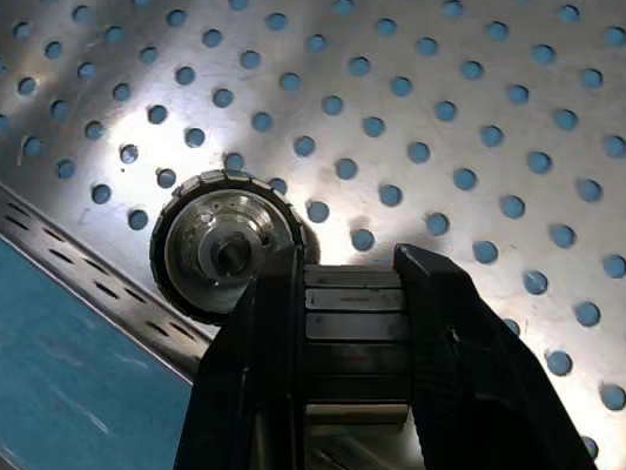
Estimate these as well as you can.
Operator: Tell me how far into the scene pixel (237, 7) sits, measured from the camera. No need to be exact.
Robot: 16 centimetres
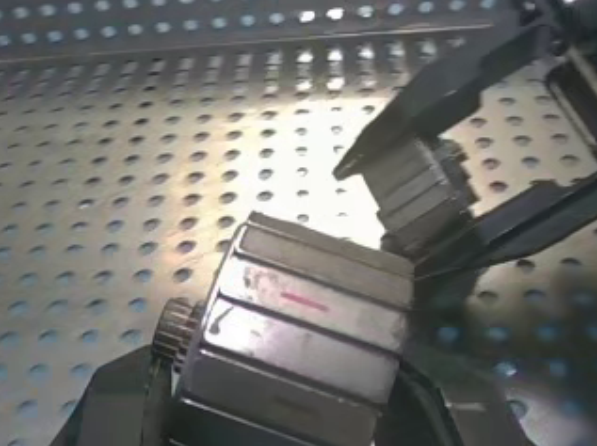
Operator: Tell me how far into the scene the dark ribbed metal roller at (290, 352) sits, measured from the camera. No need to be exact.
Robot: 9 centimetres
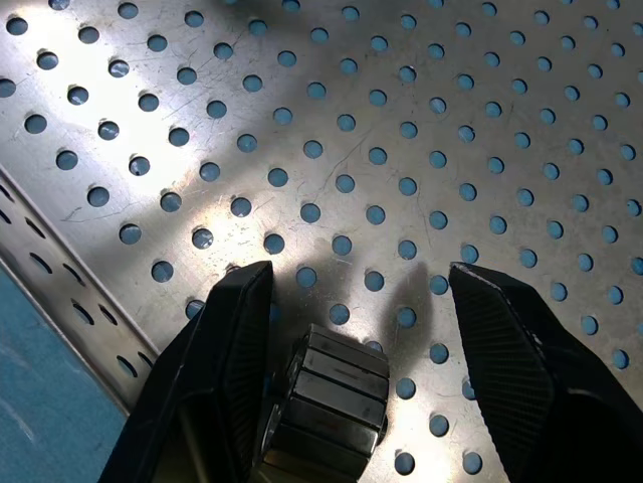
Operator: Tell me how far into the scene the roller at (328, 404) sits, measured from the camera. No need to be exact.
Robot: 9 centimetres
